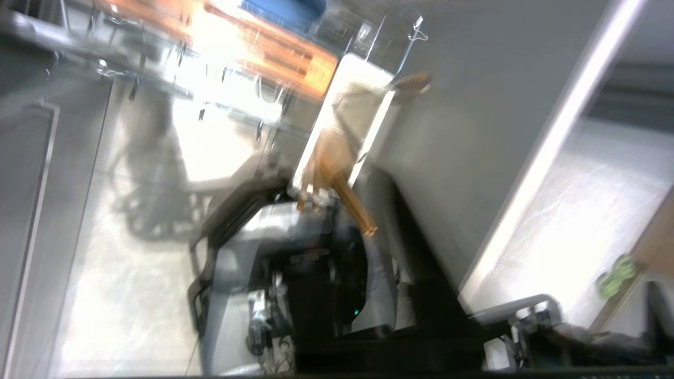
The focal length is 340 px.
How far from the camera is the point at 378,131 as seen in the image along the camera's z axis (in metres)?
0.467

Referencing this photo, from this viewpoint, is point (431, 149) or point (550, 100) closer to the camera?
point (550, 100)

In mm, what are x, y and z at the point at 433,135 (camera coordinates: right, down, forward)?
(110, -67, 388)

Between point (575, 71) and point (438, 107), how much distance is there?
150 mm

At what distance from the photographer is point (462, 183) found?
0.333 meters

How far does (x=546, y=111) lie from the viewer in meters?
0.270

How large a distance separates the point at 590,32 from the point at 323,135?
0.932ft

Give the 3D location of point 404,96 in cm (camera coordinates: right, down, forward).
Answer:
(8.9, -12.8, 44.7)

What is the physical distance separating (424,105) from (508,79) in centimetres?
11.4

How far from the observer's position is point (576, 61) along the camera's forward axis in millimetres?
258

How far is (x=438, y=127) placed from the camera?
0.384 m

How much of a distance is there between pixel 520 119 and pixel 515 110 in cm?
1.2

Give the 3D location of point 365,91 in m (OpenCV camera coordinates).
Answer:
(0.039, -0.134, 0.449)

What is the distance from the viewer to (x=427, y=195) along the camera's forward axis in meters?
0.379

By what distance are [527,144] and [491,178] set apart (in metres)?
0.041

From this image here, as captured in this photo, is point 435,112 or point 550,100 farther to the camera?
point 435,112

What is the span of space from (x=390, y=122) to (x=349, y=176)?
92 mm

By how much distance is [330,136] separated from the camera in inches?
17.79

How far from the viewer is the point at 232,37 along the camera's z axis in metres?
0.387

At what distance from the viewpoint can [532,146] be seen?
0.274 metres
